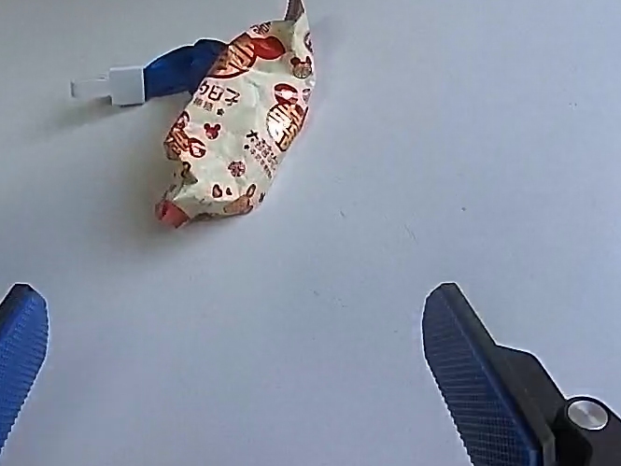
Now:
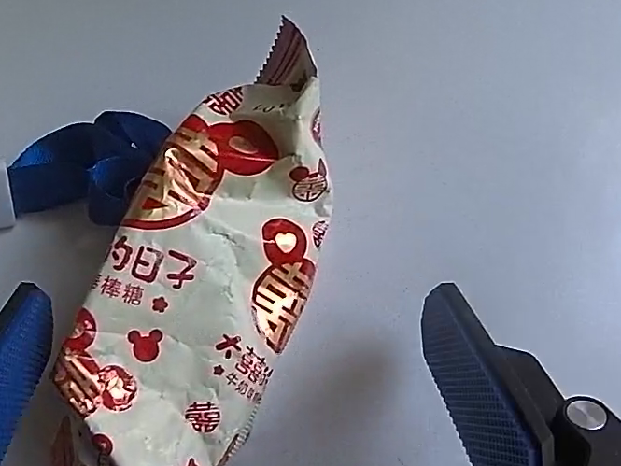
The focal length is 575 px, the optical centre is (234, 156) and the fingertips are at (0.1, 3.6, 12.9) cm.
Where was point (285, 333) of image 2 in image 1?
[284, 140]
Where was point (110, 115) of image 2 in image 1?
[202, 41]
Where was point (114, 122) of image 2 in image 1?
[204, 44]
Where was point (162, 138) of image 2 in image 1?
[228, 44]
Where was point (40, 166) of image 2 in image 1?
[162, 69]
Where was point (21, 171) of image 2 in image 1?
[151, 71]
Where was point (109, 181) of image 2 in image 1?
[200, 70]
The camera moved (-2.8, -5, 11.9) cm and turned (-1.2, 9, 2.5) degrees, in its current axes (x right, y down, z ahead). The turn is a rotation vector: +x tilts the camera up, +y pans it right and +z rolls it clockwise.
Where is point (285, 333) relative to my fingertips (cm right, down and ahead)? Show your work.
Same point in image 1: (284, 140)
Lens distortion: small
Corrected for the turn = (284, 140) rotated by (1.2, -9, -2.5) degrees = (193, 128)
Shift in y = 128 - 333 = -205 px
Pixels from centre = 128 - 156 = -28 px
Depth = (focal length * move down - pixels from centre * move ahead) / shift = (575 * (-5) - (-28) * 11.9) / (-205) = (-2875 - (-333.2)) / (-205) = -2541.8 / (-205) = 12.4 cm
Right of the camera = (x - centre x) * depth / focal length = (285 - 234) * 12.4 / 575 = 1.1 cm
Down from the camera = (y - centre y) * depth / focal length = (333 - 156) * 12.4 / 575 = 3.8 cm
From the fingertips = (right, down, depth) - fingertips = (1.1, 3.8, 12.4) - (0.1, 3.6, 12.9) = (1.0, 0.2, -0.5) cm
Would the fingertips close on that exact spot? yes
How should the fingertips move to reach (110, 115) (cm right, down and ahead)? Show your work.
Same point in image 1: (202, 41)
Lens distortion: small
Corrected for the turn = (202, 41) rotated by (1.2, -9, -2.5) degrees = (104, 29)
Shift in y = 29 - 115 = -86 px
Pixels from centre = 29 - 156 = -127 px
Depth = (focal length * move down - pixels from centre * move ahead) / shift = (575 * (-5) - (-127) * 11.9) / (-86) = (-2875 - (-1511.3)) / (-86) = -1363.7 / (-86) = 15.9 cm
Right of the camera = (x - centre x) * depth / focal length = (110 - 234) * 15.9 / 575 = -3.4 cm
Down from the camera = (y - centre y) * depth / focal length = (115 - 156) * 15.9 / 575 = -1.1 cm
From the fingertips = (right, down, depth) - fingertips = (-3.4, -1.1, 15.9) - (0.1, 3.6, 12.9) = (-3.5, -4.7, 3.0) cm
Would the fingertips close on that exact spot? no
